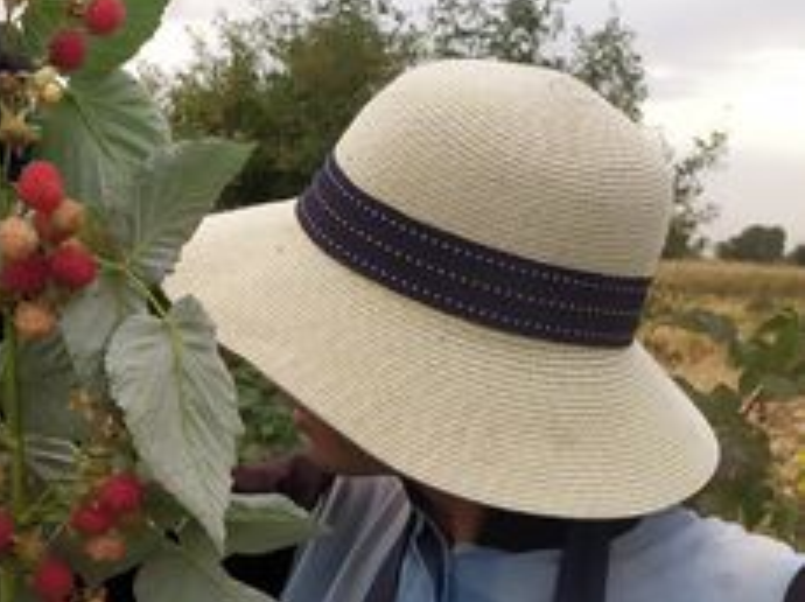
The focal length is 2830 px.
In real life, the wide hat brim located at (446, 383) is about 1 ft long.
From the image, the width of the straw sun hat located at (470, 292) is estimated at 1 ft.
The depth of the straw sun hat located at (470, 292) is 6 ft.
